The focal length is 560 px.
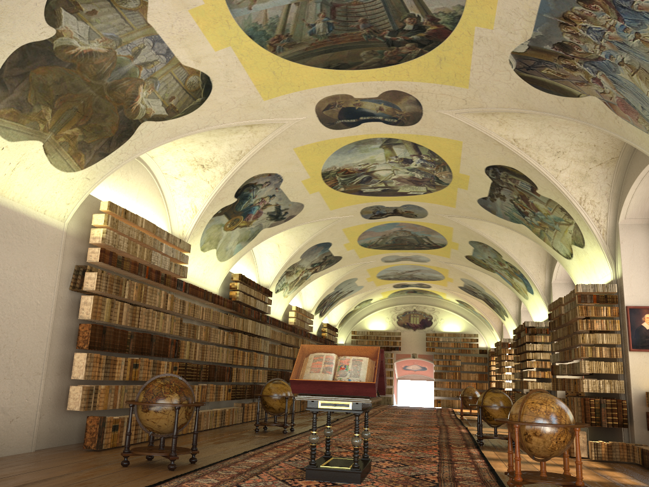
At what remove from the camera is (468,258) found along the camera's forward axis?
24.8 metres

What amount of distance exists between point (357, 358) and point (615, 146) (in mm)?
7815

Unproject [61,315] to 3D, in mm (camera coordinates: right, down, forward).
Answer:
(-5068, 1168, 10814)

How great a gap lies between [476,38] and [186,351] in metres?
10.2

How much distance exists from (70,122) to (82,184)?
4.83 feet

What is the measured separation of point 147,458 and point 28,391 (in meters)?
2.46

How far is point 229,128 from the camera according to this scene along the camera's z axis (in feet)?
42.0

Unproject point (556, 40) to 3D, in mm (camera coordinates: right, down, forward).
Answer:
(3586, -3318, 8699)

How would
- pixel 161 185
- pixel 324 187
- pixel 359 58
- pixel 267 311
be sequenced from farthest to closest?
1. pixel 267 311
2. pixel 324 187
3. pixel 161 185
4. pixel 359 58

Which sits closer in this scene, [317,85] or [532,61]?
[532,61]

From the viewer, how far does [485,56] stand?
992 cm

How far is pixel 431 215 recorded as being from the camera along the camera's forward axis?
20.2 m

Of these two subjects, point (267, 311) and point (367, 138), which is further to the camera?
point (267, 311)

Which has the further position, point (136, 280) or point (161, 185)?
point (161, 185)

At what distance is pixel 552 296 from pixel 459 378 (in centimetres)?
1745

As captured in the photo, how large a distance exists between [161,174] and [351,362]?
8.42 metres

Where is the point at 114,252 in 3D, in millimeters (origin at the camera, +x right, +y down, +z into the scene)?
(-4451, -57, 11906)

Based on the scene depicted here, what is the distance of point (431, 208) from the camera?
63.7 ft

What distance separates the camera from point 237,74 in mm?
10870

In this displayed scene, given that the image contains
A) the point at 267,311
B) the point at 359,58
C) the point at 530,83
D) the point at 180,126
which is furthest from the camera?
the point at 267,311

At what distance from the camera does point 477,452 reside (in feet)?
40.5

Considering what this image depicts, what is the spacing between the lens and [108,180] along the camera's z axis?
12.4 meters

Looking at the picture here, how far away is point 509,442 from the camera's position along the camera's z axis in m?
8.46
